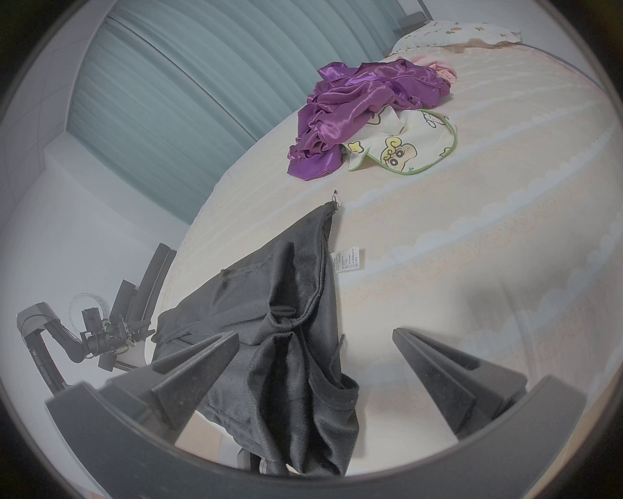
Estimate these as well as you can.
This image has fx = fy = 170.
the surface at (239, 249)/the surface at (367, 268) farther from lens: the surface at (239, 249)
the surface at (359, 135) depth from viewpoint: 0.17m
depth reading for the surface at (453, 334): 0.07m
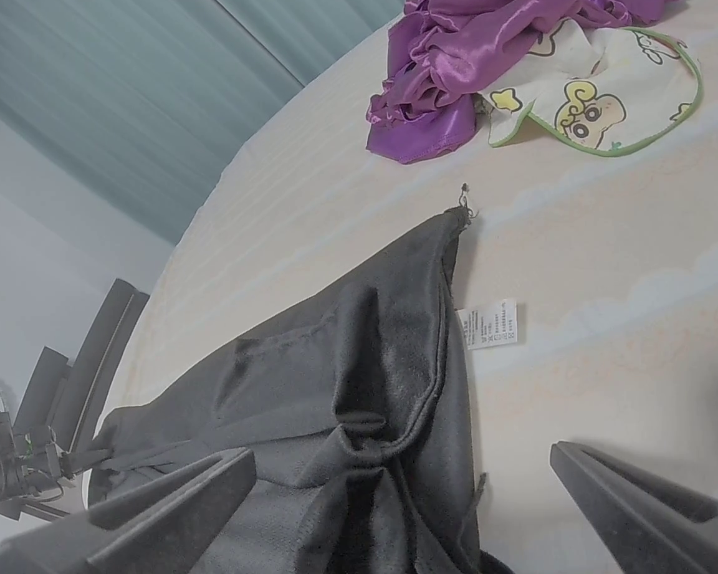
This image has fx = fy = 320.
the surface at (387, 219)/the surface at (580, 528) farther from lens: the surface at (387, 219)
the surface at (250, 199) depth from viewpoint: 0.59m
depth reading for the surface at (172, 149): 1.71m
